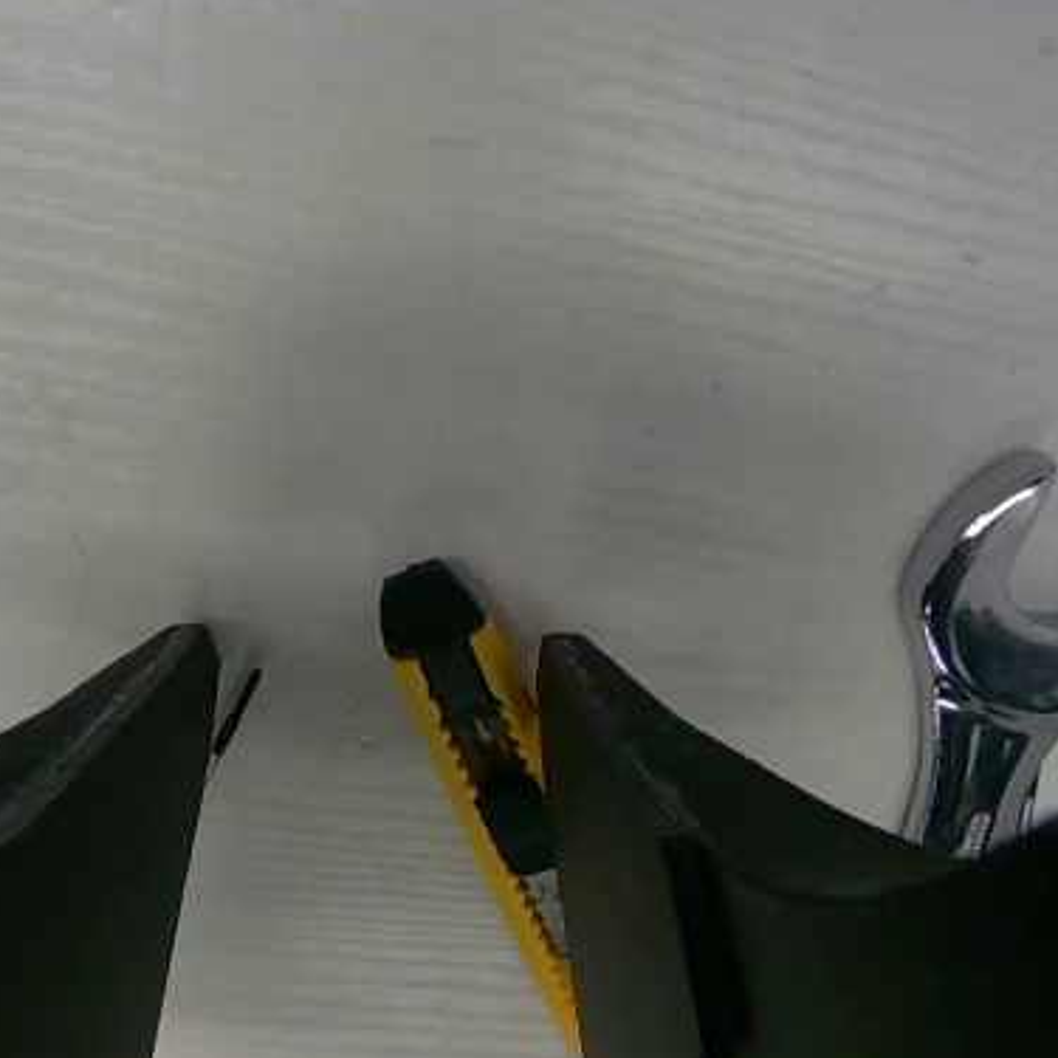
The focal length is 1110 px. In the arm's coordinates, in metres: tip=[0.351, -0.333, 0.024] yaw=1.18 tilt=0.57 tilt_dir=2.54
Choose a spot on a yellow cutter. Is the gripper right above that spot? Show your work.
Yellow cutter: at (481, 751)
Where the gripper would land: (376, 654)
Offset right in the picture: about 0.014 m
Offset up in the picture: about -0.014 m
Picture right, in the arm's axes = (cos(yaw), sin(yaw)) = (cos(1.18), sin(1.18)) = (0.381, 0.925)
Picture up, in the arm's axes = (-sin(yaw), cos(yaw)) = (-0.925, 0.381)
Move = offset right * picture right + offset up * picture up = 0.014 * (0.381, 0.925) + (-0.014) * (-0.925, 0.381) = (0.018, 0.008) m
Goal = tip + move = (0.351, -0.333) + (0.018, 0.008) = (0.369, -0.325) m
Distance to move = sqrt(0.018^2 + 0.008^2) = 0.01970 m
Lined up (within 0.02 m)? 0.01970 < 0.02, so yes
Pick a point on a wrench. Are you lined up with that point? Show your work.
Wrench: at (1017, 639)
Where the gripper would land: (376, 654)
Offset right in the picture: about 0.088 m
Offset up in the picture: about 0.001 m
Picture right, in the arm's axes = (cos(yaw), sin(yaw)) = (cos(1.18), sin(1.18)) = (0.381, 0.925)
Picture up, in the arm's axes = (-sin(yaw), cos(yaw)) = (-0.925, 0.381)
Move = offset right * picture right + offset up * picture up = 0.088 * (0.381, 0.925) + 0.001 * (-0.925, 0.381) = (0.033, 0.082) m
Goal = tip + move = (0.351, -0.333) + (0.033, 0.082) = (0.384, -0.251) m
Distance to move = sqrt(0.033^2 + 0.082^2) = 0.088 m
Lined up (within 0.02 m)? 0.088 >= 0.02, so no
